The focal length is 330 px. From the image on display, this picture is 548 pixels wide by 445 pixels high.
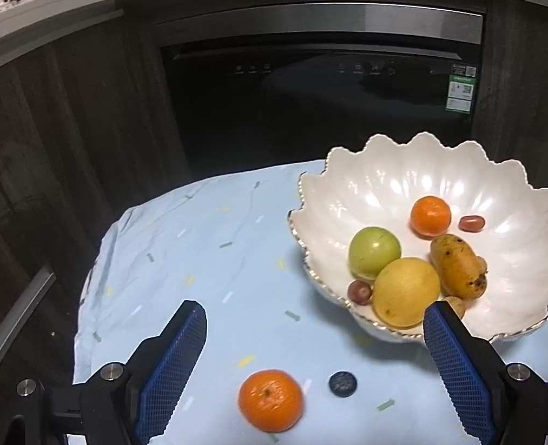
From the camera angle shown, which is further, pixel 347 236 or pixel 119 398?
pixel 347 236

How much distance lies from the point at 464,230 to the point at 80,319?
42.8 centimetres

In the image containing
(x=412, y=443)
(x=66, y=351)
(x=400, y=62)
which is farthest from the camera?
(x=66, y=351)

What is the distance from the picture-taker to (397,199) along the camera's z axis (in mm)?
370

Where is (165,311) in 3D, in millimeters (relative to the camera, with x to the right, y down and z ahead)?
(-108, 86, 307)

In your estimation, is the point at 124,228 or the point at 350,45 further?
the point at 350,45

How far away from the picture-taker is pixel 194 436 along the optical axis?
0.695 ft

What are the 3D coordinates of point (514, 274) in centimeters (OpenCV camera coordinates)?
(23.5, 5.4, 26.3)

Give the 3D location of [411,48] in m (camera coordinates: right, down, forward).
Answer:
(0.209, -0.275, 0.440)

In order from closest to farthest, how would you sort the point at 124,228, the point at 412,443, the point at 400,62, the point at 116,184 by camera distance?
the point at 412,443 → the point at 124,228 → the point at 400,62 → the point at 116,184

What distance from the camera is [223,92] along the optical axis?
1.978ft

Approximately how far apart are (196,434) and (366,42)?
0.550 meters

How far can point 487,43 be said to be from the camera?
0.381 meters

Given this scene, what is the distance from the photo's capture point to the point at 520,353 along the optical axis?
8.39 inches

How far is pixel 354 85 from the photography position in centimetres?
51.3

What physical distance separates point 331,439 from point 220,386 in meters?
0.097

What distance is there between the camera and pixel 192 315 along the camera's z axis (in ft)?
0.346

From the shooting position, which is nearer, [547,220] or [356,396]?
[356,396]

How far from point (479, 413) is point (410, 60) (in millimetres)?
521

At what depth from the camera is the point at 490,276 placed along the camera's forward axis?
27.6 centimetres

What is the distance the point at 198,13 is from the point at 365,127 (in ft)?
1.226

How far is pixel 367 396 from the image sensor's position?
224mm

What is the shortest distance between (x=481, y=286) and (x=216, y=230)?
288mm
